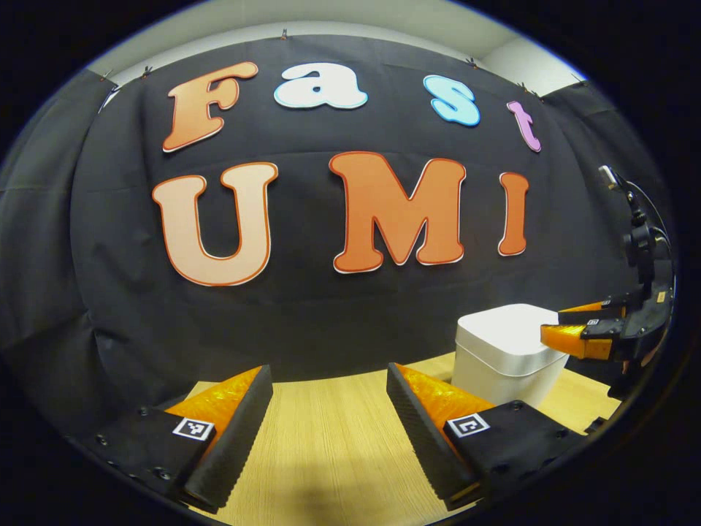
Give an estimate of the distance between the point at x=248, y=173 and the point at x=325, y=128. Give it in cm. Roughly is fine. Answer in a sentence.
My estimate is 18 centimeters.
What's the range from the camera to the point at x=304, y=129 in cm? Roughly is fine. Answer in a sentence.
It's about 38 centimeters away.
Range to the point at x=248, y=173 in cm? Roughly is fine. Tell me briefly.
Depth: 38 centimeters.
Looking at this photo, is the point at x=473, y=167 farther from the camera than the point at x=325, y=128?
Yep.
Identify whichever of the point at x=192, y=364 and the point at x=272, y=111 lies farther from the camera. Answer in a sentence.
The point at x=192, y=364 is the farther one.
